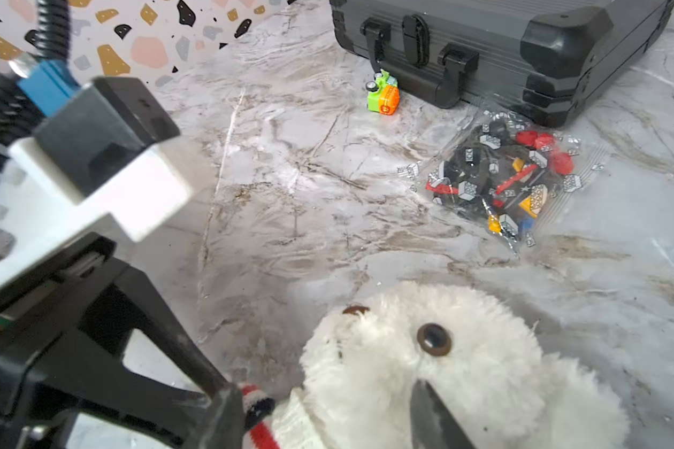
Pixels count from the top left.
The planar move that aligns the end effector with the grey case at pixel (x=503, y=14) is 16.2 cm to the right and 7.7 cm up.
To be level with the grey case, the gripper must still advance 29.1 cm.
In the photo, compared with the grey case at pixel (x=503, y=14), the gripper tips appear lower.
